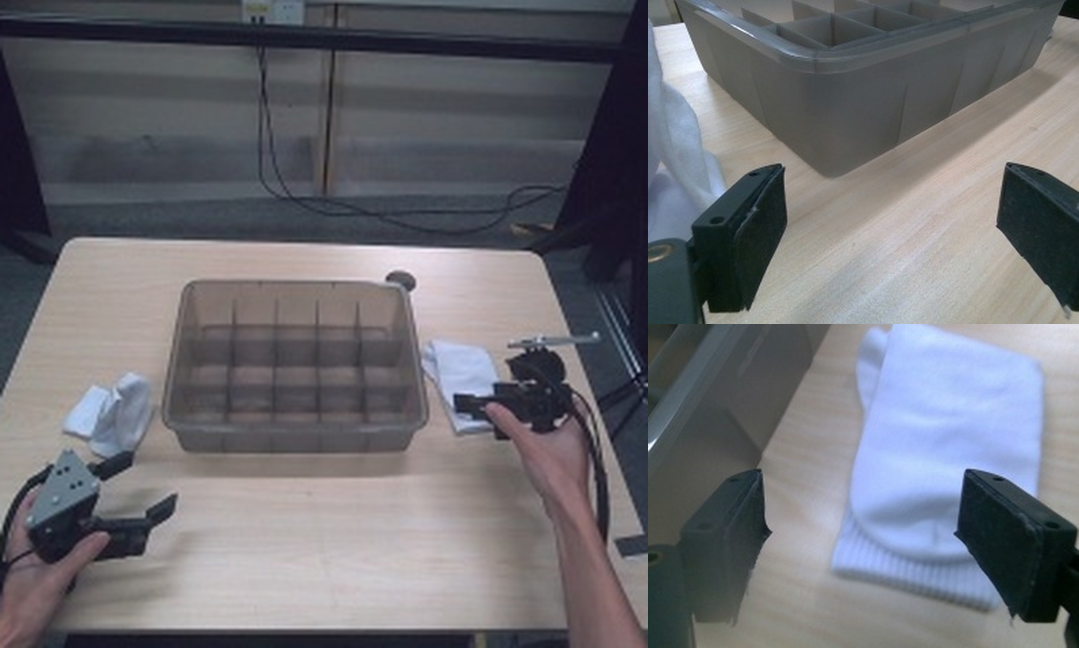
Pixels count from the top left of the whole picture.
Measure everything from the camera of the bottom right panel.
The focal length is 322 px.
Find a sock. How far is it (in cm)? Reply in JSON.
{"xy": [944, 441], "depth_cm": 15.6}
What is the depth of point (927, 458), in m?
0.15
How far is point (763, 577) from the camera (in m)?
0.16
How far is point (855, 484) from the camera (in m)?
0.15
